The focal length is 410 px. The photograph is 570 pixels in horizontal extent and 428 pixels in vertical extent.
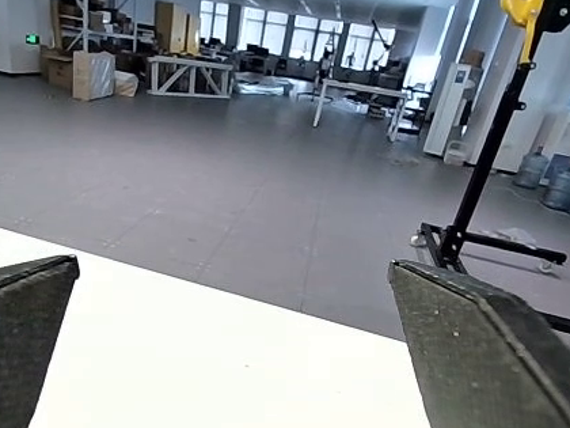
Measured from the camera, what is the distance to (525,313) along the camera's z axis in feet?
0.228

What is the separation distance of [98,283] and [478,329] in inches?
16.42

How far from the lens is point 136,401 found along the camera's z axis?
291mm

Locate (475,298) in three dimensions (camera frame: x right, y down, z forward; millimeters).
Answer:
(32, 14, 73)

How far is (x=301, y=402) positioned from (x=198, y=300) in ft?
0.507

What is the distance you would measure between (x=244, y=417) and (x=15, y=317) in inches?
10.57

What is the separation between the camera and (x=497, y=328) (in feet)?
0.219

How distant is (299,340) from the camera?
1.310ft

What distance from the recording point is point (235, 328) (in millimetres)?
395

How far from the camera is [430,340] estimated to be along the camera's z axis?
0.276 feet

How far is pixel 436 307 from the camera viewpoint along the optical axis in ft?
0.271

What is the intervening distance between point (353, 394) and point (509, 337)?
313mm

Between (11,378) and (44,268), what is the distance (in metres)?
0.023

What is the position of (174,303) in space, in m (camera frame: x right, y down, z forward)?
(-0.115, 0.093, 0.412)

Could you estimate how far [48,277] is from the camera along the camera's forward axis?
80mm

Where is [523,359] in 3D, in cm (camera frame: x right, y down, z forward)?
(3.4, 2.1, 6.1)

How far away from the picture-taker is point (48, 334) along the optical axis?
79 mm
